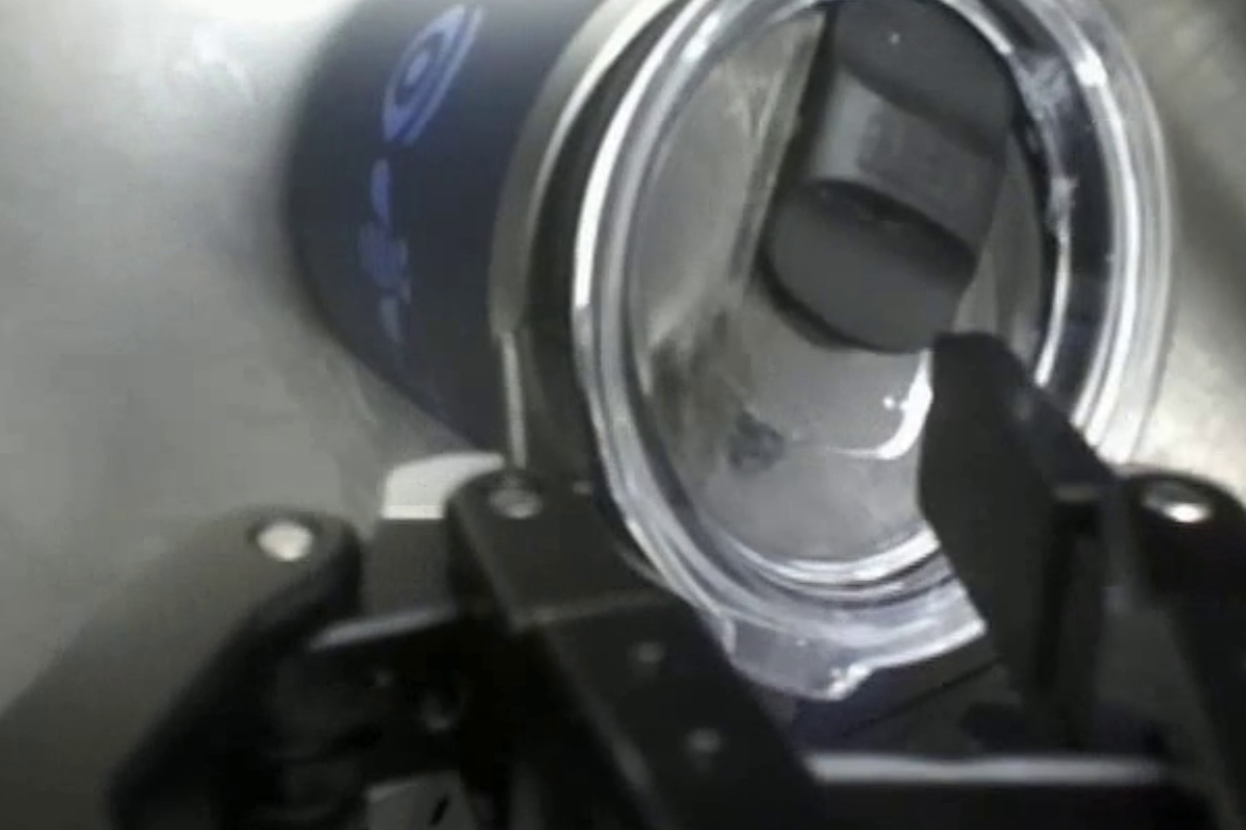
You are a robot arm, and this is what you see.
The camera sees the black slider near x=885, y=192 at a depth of 17.2 centimeters.
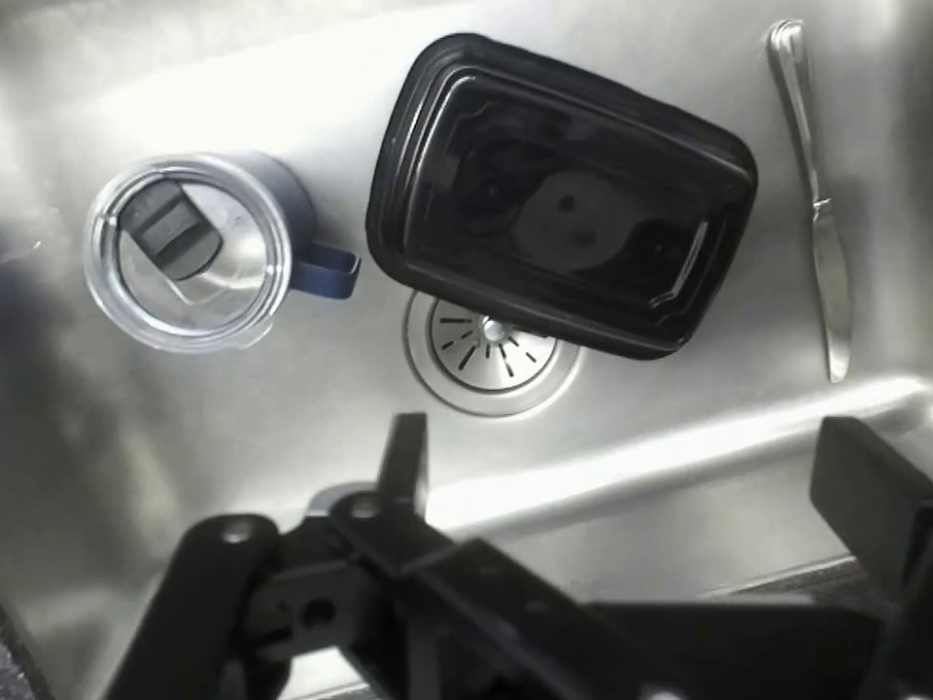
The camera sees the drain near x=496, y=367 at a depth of 46.9 centimeters.
